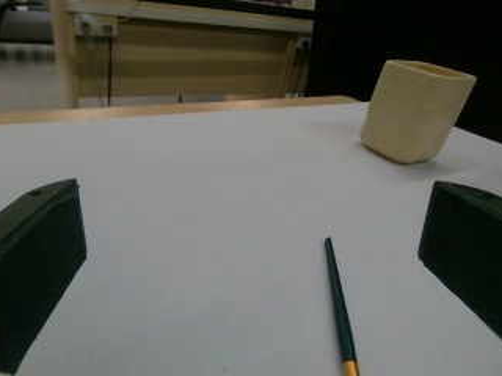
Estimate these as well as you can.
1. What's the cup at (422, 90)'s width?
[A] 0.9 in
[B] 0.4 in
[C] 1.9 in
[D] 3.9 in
[D]
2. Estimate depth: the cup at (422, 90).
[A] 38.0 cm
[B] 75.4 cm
[A]
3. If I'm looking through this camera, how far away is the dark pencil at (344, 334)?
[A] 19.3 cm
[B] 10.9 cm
[A]
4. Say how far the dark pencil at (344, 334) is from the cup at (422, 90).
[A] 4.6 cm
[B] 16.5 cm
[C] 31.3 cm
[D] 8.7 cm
[C]
